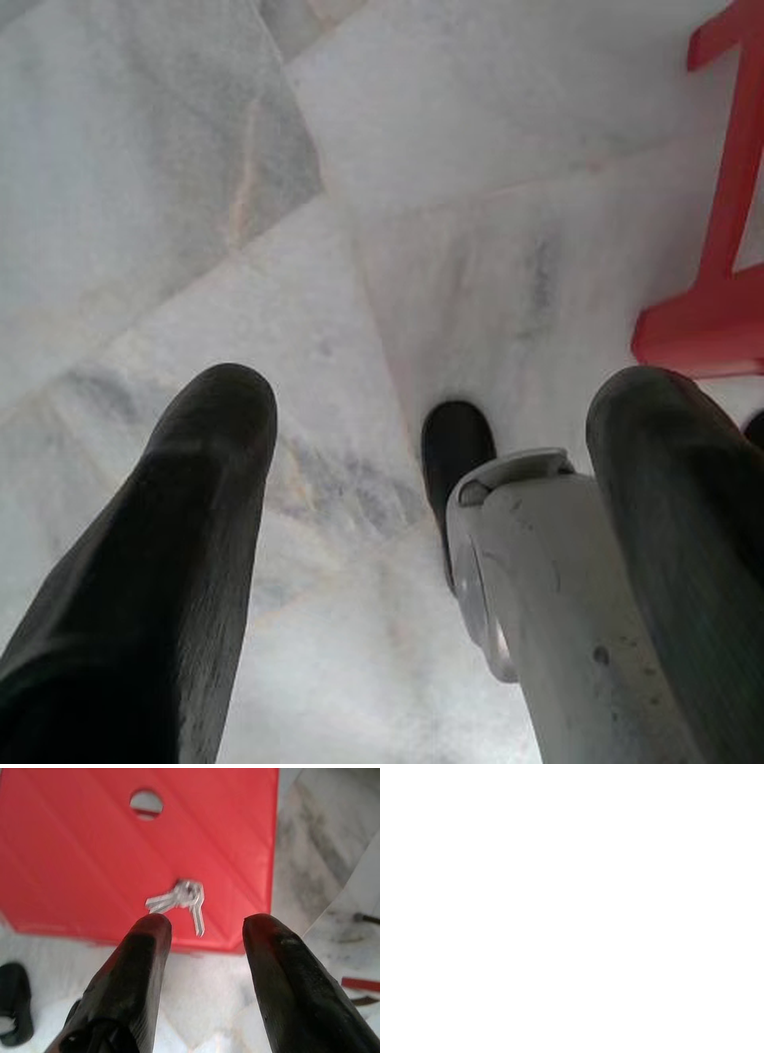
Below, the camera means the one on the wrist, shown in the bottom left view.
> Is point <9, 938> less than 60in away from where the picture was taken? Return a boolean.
True
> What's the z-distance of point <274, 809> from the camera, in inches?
8.8in.
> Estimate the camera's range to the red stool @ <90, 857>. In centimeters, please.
19.7cm.
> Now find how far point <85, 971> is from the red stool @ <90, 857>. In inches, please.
18.9in.
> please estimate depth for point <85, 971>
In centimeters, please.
59.6cm.
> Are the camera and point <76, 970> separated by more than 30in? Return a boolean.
False
